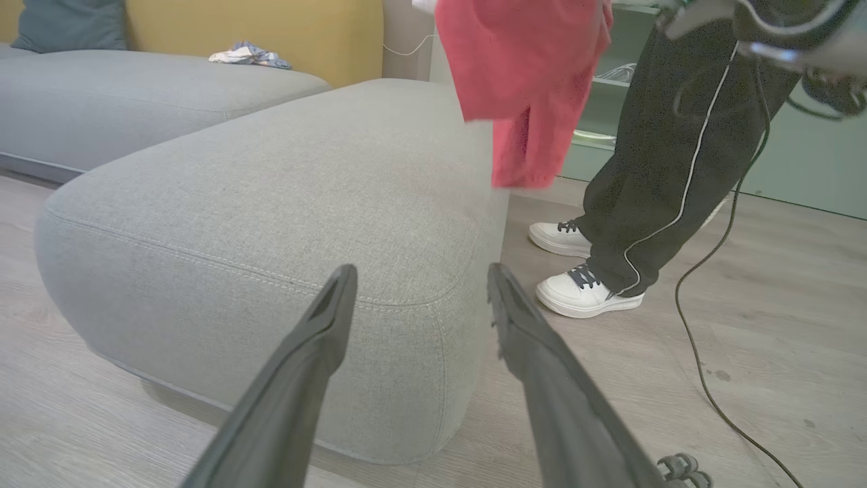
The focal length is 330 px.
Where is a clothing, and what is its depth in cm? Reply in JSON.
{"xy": [675, 167], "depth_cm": 57.4}
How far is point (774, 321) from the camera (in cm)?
82.5
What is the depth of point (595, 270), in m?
0.769
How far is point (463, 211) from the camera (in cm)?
40.8
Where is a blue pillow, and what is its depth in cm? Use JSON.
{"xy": [95, 34], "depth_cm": 117.6}
